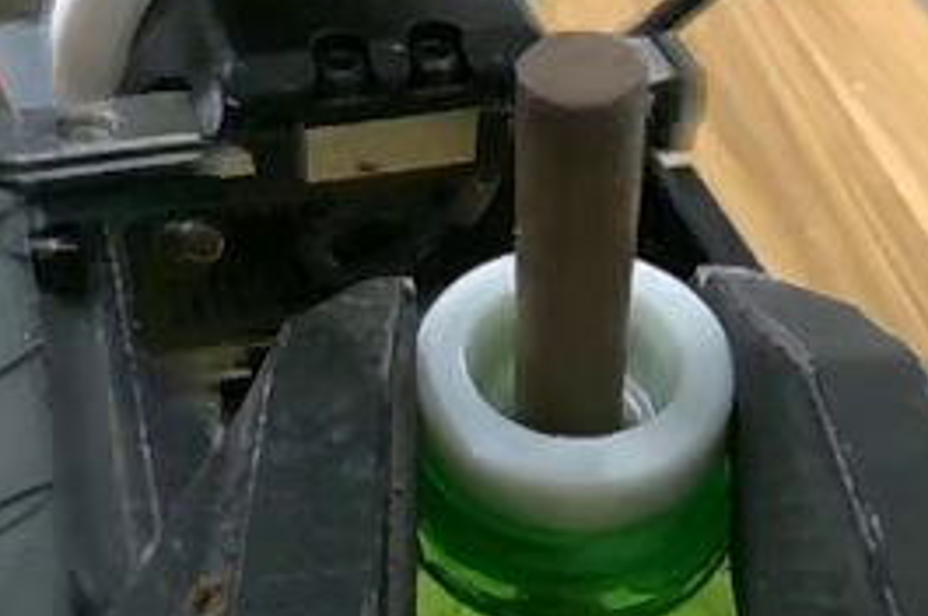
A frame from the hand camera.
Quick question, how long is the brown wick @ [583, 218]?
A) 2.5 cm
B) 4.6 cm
A) 2.5 cm
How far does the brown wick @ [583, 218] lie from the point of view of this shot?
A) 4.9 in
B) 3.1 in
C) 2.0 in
B) 3.1 in
